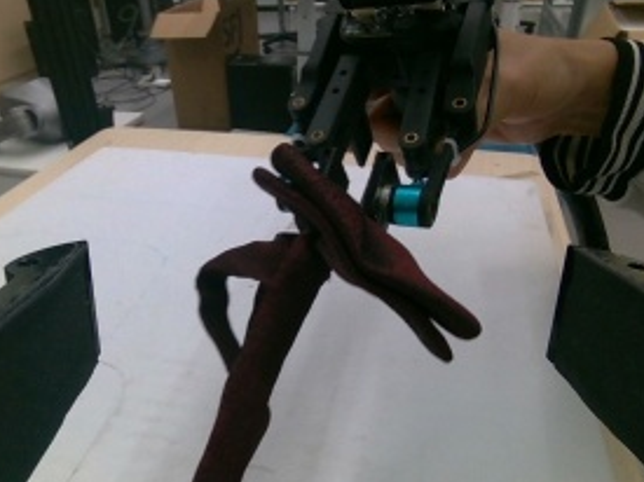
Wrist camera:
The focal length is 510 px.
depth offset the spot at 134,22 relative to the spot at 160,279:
114.5 inches
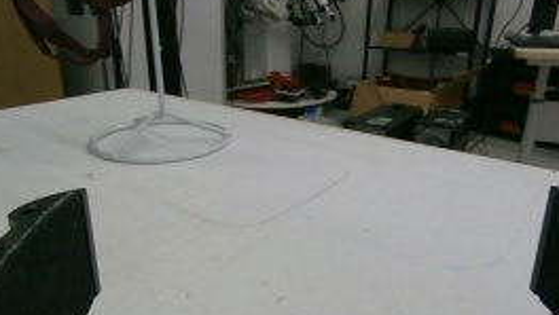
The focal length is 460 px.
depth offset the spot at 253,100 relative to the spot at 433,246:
111.4 inches
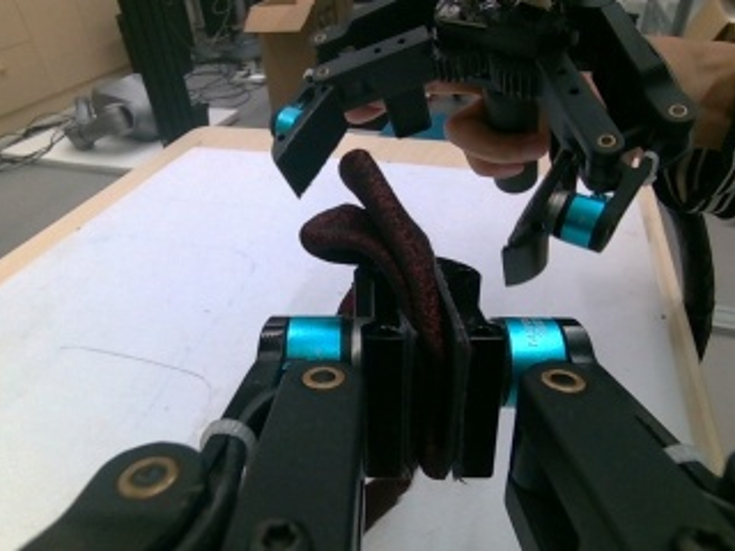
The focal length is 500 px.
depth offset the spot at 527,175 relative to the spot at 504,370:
6.6 inches
